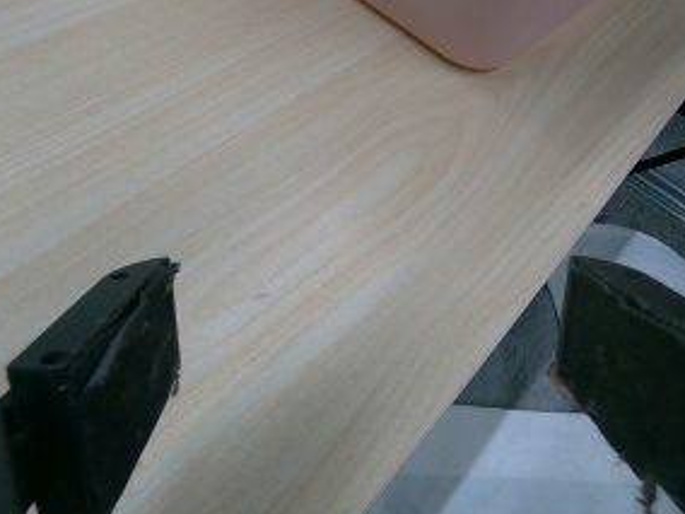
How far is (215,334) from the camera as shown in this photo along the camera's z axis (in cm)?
13.9

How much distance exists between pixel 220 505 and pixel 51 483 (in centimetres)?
6.0

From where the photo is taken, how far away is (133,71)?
18.5 centimetres

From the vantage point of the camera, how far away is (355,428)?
0.440 ft

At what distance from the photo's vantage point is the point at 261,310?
146mm

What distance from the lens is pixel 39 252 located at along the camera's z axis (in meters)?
0.141

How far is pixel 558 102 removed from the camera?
22.6 centimetres

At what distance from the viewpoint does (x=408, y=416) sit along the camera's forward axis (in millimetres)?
139

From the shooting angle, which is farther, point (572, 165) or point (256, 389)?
point (572, 165)

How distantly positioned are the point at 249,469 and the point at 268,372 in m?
0.024

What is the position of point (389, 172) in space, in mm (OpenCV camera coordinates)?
(16, -30, 183)

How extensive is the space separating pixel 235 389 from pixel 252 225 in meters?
0.051

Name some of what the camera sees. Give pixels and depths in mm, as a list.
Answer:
- box [478, 6]: 195 mm

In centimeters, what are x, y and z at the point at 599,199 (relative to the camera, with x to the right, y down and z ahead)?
(9.6, -2.2, 19.8)

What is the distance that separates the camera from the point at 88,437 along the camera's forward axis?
0.065 m

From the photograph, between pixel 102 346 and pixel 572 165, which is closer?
pixel 102 346

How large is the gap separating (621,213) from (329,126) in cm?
101.9

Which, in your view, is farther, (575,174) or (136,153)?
(575,174)
